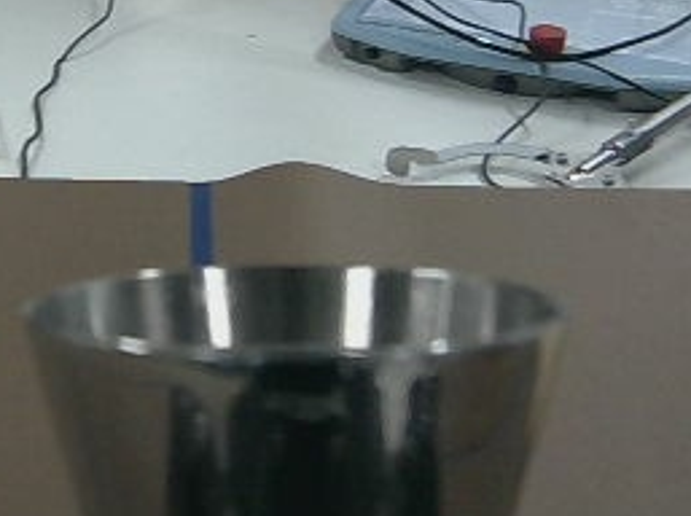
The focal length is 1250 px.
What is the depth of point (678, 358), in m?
0.488
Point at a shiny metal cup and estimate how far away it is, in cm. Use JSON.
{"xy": [297, 444], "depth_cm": 20.4}
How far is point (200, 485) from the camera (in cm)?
20.9
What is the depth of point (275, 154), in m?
0.868
